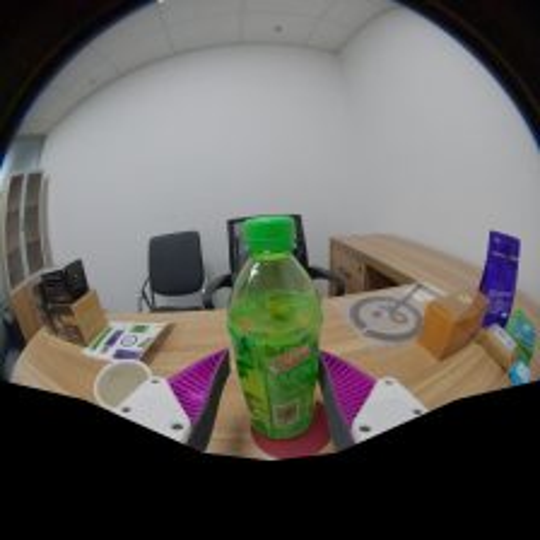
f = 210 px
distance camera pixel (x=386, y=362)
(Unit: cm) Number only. 24
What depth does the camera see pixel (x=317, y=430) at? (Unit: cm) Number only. 16
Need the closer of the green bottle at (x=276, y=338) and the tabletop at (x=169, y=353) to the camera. green bottle
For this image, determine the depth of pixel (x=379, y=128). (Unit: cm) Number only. 107
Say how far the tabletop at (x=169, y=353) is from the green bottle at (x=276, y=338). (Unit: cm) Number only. 28
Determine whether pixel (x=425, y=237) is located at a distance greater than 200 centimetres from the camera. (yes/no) No
